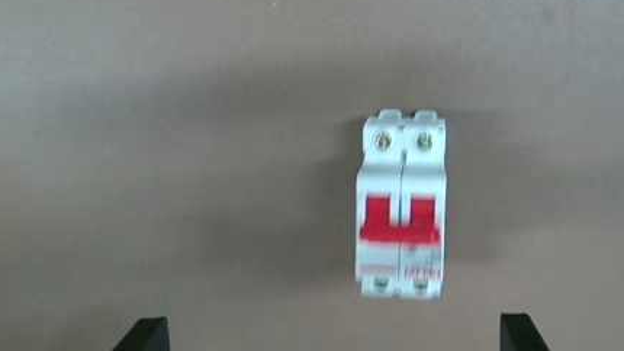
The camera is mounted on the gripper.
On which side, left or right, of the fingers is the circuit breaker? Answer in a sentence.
I'd say right.

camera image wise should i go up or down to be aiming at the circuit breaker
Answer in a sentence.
It's up.

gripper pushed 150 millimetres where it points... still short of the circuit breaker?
nope

